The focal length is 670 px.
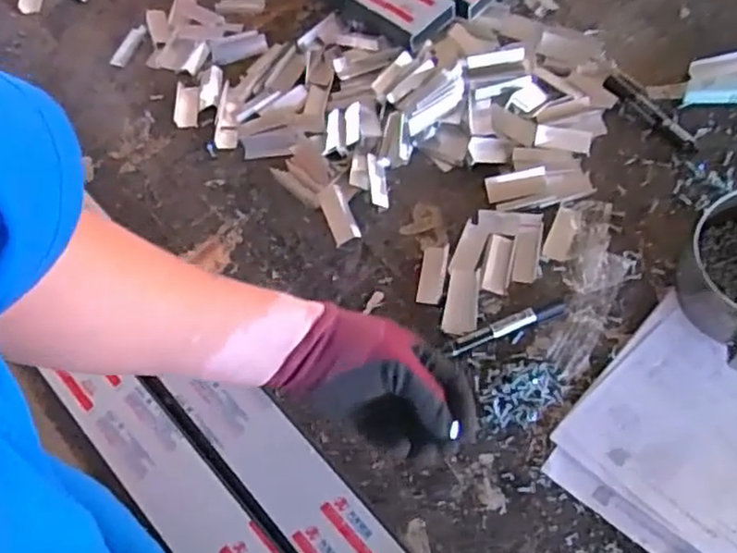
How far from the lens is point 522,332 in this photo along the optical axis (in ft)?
2.34

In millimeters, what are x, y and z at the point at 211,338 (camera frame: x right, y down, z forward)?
(-109, 43, 466)

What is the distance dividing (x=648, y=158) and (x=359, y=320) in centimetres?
47.6

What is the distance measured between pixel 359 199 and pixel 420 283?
0.444ft

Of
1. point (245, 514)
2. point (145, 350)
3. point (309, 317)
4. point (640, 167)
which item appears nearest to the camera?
point (145, 350)

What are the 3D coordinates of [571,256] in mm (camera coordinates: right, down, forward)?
(224, -22, 745)

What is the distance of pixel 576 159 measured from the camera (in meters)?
0.80

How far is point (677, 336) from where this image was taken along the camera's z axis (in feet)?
2.29

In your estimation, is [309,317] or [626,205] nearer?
[309,317]

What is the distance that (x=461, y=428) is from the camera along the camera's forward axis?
0.52 metres

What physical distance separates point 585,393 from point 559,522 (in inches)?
5.02

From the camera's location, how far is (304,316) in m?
0.50

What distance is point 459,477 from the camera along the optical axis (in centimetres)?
66.1

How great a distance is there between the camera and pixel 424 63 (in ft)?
2.73

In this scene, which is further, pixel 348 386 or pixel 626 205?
pixel 626 205

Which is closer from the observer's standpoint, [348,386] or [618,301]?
[348,386]

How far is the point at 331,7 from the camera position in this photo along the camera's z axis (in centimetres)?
94.6

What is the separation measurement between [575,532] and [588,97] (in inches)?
20.12

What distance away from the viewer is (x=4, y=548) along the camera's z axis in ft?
0.86

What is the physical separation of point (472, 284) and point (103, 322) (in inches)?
16.52

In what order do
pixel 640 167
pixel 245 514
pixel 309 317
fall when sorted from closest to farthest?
pixel 309 317 → pixel 245 514 → pixel 640 167

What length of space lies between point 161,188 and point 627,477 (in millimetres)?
629

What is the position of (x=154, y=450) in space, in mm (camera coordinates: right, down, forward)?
(-214, 175, 676)
